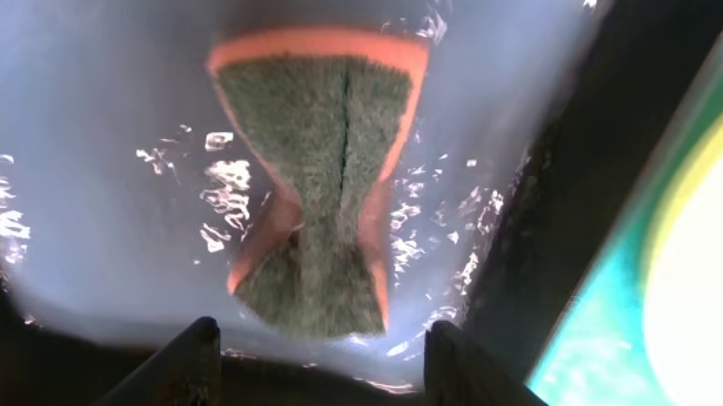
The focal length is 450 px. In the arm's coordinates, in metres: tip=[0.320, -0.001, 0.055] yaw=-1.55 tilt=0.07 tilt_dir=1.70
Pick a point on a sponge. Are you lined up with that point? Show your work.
Sponge: at (317, 84)
Going straight down, the gripper lands at: (330, 252)
Gap right in the image ≈ -0.003 m
Gap up in the image ≈ 0.047 m
Image right, in the arm's axes = (cos(yaw), sin(yaw)) = (cos(-1.55), sin(-1.55)) = (0.021, -1.000)
Image up, in the arm's axes = (-sin(yaw), cos(yaw)) = (1.000, 0.021)
Move = gap right × image right + gap up × image up = -0.003 × (0.021, -1.000) + 0.047 × (1.000, 0.021) = (0.047, 0.004) m
Goal = tip + move = (0.320, -0.001) + (0.047, 0.004) = (0.367, 0.003) m
Length of the move = √(0.047² + 0.004²) = 0.047 m
Lined up (within 0.02 m)? 0.047 ≥ 0.02, so no
